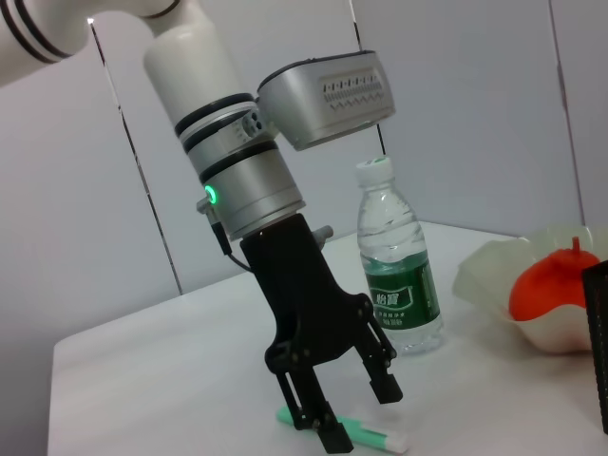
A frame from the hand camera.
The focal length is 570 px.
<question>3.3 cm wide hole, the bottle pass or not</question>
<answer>no</answer>
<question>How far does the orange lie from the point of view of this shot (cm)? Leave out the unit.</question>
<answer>46.7</answer>
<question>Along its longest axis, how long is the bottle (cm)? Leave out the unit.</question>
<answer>18.0</answer>
